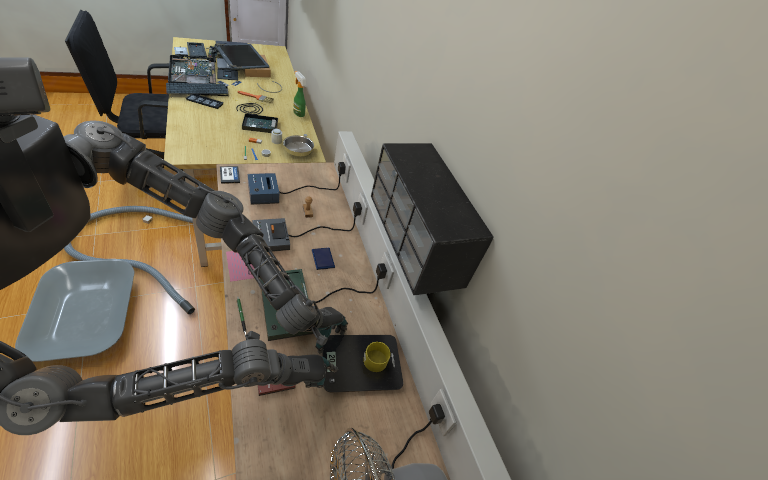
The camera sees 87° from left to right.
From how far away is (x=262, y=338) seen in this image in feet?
3.758

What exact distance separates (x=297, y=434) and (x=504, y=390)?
0.514m

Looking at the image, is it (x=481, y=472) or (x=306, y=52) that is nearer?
(x=481, y=472)

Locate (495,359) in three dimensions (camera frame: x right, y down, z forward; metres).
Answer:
(0.277, 0.297, 1.007)

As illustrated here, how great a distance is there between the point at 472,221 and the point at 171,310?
178.0 cm

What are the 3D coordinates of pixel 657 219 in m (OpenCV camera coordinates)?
(0.402, -0.030, 0.596)

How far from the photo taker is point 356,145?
5.338 ft

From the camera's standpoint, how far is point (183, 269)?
2.302m

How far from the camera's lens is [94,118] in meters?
3.097

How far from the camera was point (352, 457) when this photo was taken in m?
0.975

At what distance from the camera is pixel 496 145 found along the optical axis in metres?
0.934

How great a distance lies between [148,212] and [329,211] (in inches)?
62.18

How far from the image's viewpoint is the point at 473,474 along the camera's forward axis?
34.49 inches

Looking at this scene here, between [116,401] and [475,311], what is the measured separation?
0.807 meters

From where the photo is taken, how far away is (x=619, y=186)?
2.130 feet

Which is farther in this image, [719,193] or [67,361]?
[67,361]

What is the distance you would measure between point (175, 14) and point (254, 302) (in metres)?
2.986

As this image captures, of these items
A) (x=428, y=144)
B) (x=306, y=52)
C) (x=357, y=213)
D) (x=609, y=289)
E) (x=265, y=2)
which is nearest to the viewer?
(x=609, y=289)

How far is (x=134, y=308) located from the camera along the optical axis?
2.077 meters

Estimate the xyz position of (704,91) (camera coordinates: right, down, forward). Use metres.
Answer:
(0.415, -0.192, 0.524)

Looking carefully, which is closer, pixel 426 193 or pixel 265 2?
pixel 426 193

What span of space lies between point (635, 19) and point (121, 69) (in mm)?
3809

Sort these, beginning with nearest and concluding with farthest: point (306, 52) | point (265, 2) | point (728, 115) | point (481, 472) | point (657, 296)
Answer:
point (728, 115) → point (657, 296) → point (481, 472) → point (306, 52) → point (265, 2)
